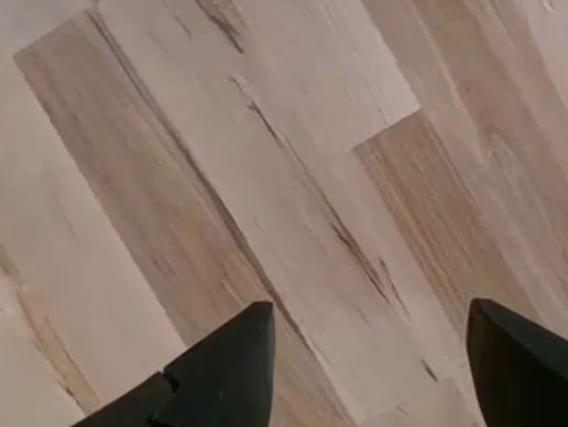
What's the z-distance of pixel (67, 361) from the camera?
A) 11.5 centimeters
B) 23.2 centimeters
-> B)
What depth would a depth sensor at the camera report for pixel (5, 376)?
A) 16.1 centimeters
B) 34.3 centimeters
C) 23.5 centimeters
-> C)
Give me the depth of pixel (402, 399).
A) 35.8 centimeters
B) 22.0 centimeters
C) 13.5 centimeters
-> B)
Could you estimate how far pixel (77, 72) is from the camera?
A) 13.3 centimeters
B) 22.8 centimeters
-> B)
